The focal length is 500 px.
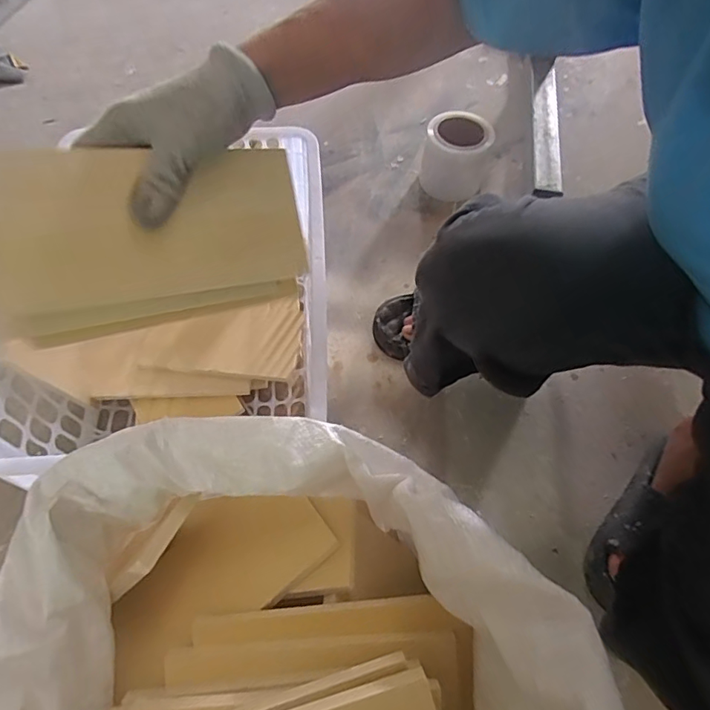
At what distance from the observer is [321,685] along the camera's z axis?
29.6 cm

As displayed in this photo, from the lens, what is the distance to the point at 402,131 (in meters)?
0.94

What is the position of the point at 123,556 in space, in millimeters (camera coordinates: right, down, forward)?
(-169, 147, 365)

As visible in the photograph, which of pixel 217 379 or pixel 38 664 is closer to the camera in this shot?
pixel 38 664

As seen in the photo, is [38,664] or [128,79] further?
[128,79]

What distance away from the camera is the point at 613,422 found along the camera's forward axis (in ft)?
2.18

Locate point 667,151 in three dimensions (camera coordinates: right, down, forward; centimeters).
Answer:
(16.8, -11.0, 26.9)

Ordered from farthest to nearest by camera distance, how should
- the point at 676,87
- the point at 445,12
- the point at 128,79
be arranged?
the point at 128,79 → the point at 445,12 → the point at 676,87

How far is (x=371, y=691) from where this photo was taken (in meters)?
0.28

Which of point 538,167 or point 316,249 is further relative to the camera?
point 538,167

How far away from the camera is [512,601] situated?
259mm

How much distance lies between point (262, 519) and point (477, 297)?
24.6 cm

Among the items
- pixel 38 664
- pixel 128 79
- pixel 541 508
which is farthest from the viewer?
pixel 128 79

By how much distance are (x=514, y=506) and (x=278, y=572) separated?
33.7 cm

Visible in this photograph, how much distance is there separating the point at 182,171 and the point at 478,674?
1.217ft

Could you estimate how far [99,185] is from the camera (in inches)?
12.44

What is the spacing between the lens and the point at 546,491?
0.62 m

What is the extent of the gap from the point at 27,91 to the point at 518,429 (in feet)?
3.63

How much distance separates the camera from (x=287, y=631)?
13.59 inches

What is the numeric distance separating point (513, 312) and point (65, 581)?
13.11 inches

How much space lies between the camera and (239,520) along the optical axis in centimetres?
41.3

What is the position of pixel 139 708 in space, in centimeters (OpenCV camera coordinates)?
(-13.3, 21.8, 30.8)

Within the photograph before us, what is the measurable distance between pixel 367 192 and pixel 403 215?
0.08 metres
